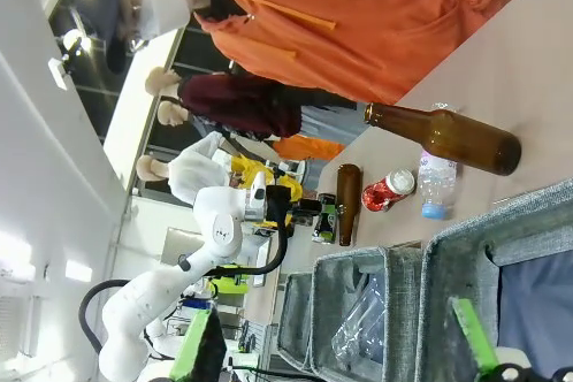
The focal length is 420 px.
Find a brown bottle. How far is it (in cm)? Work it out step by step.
Location: (450, 136)
Edges: (436, 156), (449, 112)
Apparent size = sqrt((449 - 436)^2 + (156 - 112)^2) = 46 px
Physical size ≈ 5.1 cm
Distance = focal length * physical size / apparent size = 420 * 5.1 / 46 = 46.6 cm
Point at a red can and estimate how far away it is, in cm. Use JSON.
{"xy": [396, 185], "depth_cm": 69.2}
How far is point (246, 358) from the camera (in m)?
2.37
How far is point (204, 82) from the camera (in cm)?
206.0
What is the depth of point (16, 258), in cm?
233.9
